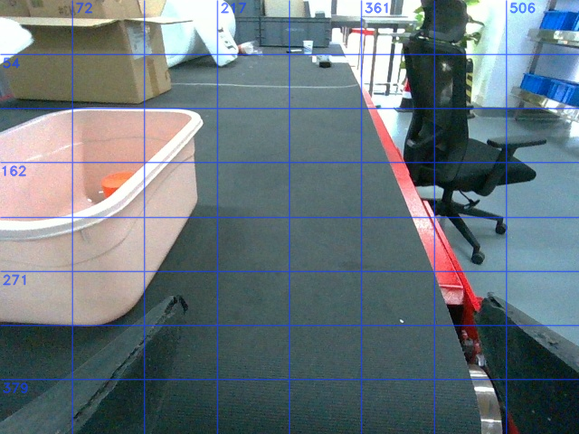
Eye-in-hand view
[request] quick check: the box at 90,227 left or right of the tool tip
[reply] Left.
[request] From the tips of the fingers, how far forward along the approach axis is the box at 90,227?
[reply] 0.17 m.
